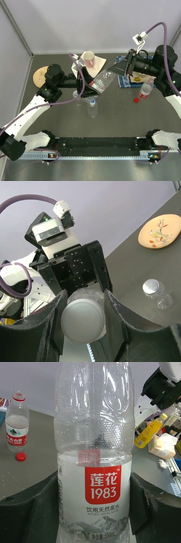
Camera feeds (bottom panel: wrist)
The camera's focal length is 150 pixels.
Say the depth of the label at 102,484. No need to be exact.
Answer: ~96 millimeters
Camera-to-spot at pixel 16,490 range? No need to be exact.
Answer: ~454 millimeters
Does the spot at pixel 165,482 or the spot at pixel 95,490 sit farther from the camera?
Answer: The spot at pixel 165,482
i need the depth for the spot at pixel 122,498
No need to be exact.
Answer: ~106 millimeters
